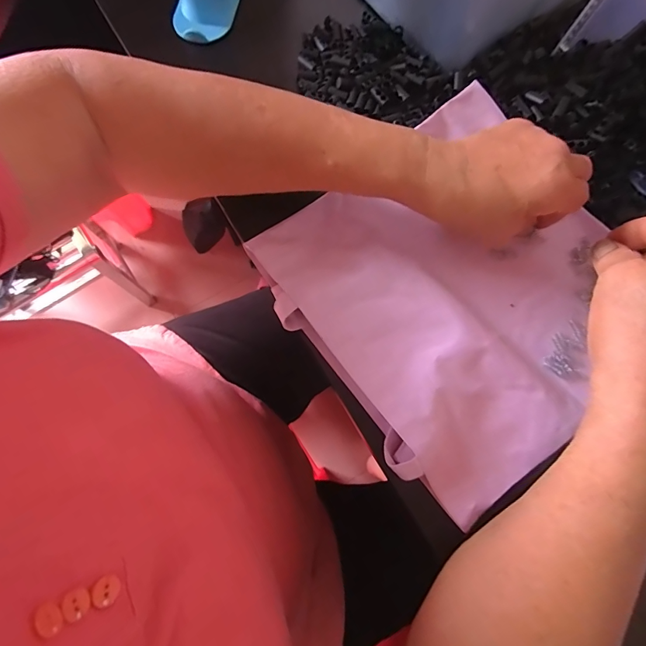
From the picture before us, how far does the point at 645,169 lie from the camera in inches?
13.00

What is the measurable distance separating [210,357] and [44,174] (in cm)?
25.6

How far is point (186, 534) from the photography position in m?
0.21

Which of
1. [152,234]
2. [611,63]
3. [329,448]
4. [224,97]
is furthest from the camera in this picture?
[152,234]

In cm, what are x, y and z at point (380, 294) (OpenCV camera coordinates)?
(4.2, -2.1, 29.1)

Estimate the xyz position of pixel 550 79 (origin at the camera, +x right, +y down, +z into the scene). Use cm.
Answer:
(20.0, -21.4, 34.7)

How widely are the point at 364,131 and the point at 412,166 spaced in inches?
1.54

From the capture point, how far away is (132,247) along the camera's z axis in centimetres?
111.5

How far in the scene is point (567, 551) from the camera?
20.2 centimetres

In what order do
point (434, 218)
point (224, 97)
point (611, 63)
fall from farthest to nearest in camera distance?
point (611, 63), point (434, 218), point (224, 97)

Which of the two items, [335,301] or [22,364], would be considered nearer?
[22,364]

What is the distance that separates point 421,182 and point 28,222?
23.1 cm

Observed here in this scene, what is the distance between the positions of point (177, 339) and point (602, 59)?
48.5 cm

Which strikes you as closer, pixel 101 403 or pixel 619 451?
pixel 619 451

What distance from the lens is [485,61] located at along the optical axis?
0.34m

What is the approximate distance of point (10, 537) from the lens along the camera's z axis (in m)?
0.16

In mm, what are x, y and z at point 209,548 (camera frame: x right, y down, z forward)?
(-62, 124, 217)

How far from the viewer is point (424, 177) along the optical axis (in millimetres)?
254

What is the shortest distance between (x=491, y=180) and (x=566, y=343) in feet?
0.47

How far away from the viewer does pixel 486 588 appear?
8.52 inches

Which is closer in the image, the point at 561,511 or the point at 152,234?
the point at 561,511

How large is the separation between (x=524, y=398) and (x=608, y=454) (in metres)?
0.09

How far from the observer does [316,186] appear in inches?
11.13
